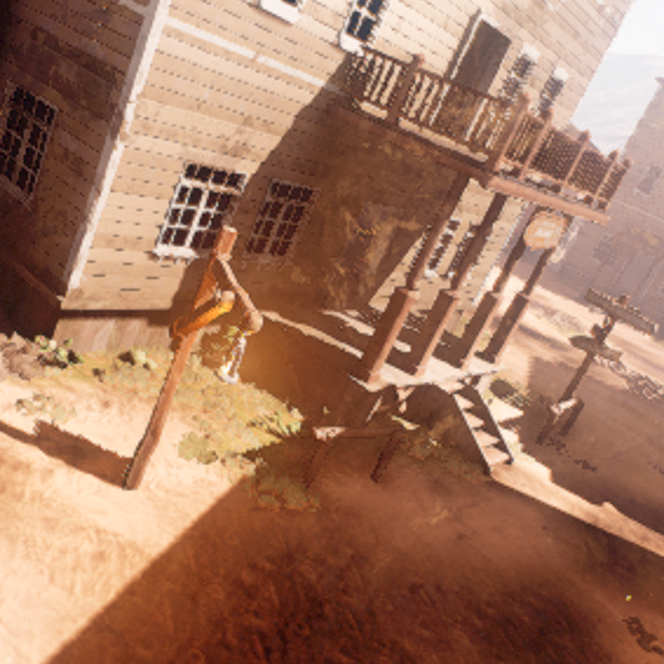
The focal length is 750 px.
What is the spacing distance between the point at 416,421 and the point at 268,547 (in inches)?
231

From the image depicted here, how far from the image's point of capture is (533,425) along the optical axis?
1759 cm

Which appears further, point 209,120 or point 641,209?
point 641,209

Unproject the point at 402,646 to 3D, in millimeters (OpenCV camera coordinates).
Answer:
(742, 3503, 8438)

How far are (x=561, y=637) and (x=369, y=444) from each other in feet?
13.8

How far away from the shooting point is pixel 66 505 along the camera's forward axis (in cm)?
802

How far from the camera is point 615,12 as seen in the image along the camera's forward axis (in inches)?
755

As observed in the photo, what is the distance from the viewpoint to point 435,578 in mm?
9999

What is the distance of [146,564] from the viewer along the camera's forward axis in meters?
7.76

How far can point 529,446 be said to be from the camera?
16.2 metres

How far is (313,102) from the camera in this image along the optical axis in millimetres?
12316

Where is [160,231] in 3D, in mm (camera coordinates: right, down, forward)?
(-2625, -1519, 11136)

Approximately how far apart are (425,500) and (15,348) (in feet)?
21.5

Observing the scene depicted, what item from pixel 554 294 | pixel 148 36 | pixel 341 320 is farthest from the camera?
pixel 554 294

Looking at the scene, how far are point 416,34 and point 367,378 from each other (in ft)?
20.3

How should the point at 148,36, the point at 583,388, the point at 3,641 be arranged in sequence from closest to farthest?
the point at 3,641
the point at 148,36
the point at 583,388

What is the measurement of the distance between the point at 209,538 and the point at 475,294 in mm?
14644

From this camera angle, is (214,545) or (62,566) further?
(214,545)

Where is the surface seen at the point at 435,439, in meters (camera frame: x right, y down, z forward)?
(1.87, 2.03, 14.33)

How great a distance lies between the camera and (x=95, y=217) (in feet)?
32.9

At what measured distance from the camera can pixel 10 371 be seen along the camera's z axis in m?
9.59

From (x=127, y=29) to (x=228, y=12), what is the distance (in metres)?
1.42

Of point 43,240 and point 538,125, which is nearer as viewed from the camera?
point 43,240
